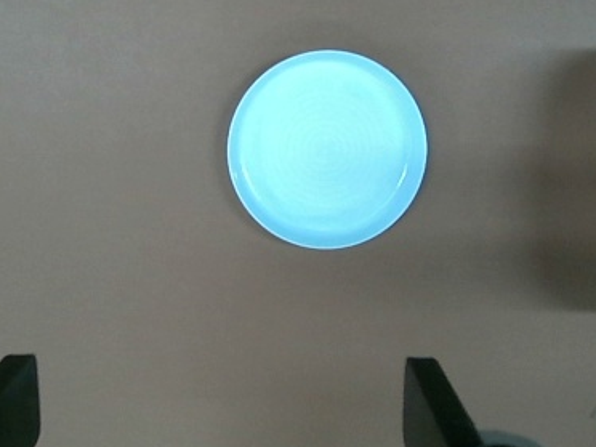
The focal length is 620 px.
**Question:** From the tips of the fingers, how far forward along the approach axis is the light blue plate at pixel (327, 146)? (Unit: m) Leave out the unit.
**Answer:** 0.433

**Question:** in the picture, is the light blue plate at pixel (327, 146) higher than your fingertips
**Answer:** yes

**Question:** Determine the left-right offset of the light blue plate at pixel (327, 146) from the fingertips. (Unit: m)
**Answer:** right: 0.074

